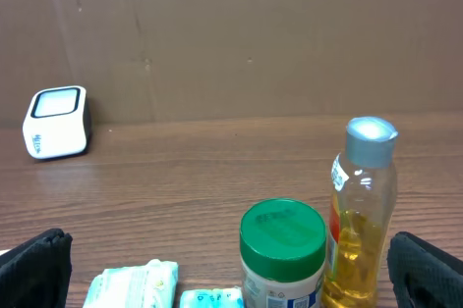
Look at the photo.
- To center the tissue packet at (137, 286) on the gripper's axis, what sideways and vertical motion is required? [inches] A rough figure will do.
- It needs 3 inches to the left and 6 inches down.
- tcp to the tissue packet at (137, 286) along the approach axis, how far
[inches] A rough figure will do.
- Close to 4 inches.
